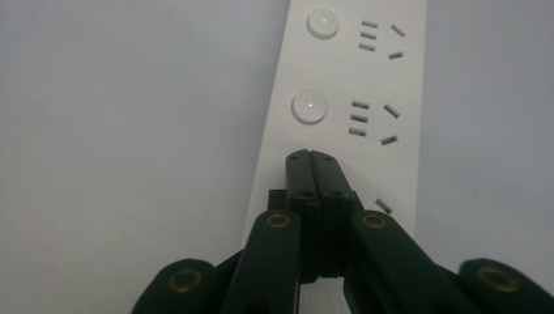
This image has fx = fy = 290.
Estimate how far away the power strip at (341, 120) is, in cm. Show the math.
Physical span: about 7.1 cm
Opposite edges: (266, 117), (420, 125)
Span in pixels = sqrt((420 - 266)^2 + (125 - 117)^2) = 154 px
Distance = focal length * physical span / span in pixels = 290 * 7.1 / 154 = 13.4 cm
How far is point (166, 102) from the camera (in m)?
0.146
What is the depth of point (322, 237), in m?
0.075
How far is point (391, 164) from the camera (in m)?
0.124
